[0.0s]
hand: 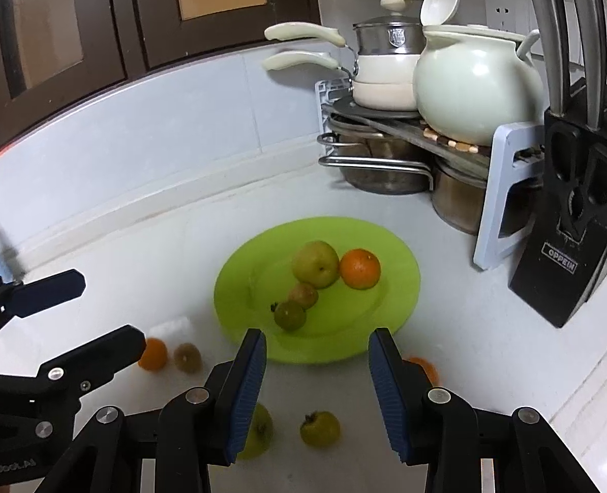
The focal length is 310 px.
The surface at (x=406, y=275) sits 312 mm from the camera.
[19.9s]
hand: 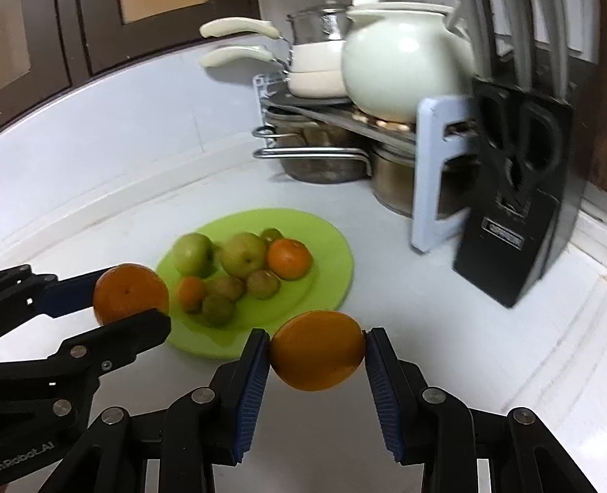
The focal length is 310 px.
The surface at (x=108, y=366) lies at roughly 101 mm from the camera.
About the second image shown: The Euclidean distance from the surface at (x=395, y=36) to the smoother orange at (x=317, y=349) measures 272 mm.
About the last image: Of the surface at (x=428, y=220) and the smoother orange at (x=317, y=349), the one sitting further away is the surface at (x=428, y=220).
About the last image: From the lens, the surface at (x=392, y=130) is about 293 mm away.
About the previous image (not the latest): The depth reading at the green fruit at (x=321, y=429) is 193 mm.
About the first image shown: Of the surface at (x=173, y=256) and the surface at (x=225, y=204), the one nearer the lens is the surface at (x=173, y=256).
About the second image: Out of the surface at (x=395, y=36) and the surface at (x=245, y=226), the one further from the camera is the surface at (x=245, y=226).
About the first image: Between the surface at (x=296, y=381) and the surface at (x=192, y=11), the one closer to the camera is the surface at (x=296, y=381).
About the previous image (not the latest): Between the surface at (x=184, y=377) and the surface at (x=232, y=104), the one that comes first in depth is the surface at (x=184, y=377).
